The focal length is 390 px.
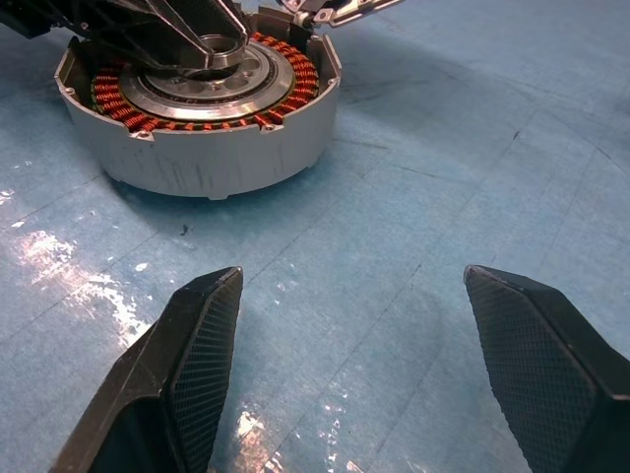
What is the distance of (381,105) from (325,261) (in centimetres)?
9.0

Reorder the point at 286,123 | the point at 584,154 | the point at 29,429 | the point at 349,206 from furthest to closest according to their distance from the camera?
the point at 584,154 > the point at 349,206 > the point at 286,123 > the point at 29,429

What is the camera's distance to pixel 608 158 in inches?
6.36

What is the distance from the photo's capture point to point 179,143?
110mm

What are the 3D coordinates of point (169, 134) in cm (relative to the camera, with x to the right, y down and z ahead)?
(-3.9, -2.9, 10.7)

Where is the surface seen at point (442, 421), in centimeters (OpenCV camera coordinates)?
(3.3, 4.6, 9.7)

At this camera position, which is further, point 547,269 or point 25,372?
point 547,269

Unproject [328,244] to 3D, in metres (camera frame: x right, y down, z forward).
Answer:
(0.006, 0.003, 0.128)

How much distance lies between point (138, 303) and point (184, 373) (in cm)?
5.6

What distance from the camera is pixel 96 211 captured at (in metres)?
0.131

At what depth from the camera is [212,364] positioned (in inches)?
3.11

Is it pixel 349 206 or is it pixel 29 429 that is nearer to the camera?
pixel 29 429

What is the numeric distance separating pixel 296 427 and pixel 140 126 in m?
0.097

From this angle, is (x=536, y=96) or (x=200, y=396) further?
(x=536, y=96)

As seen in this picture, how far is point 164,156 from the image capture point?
0.370ft

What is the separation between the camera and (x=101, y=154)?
0.122m

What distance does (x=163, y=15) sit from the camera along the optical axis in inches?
4.86

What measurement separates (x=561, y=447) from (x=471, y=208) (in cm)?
9.2

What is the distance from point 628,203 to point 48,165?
0.219 meters

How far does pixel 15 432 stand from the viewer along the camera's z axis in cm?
8.9

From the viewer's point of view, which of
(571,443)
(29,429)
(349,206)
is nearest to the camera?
(571,443)

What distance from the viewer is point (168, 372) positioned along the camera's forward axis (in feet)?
0.201

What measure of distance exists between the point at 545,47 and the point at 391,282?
0.602 ft
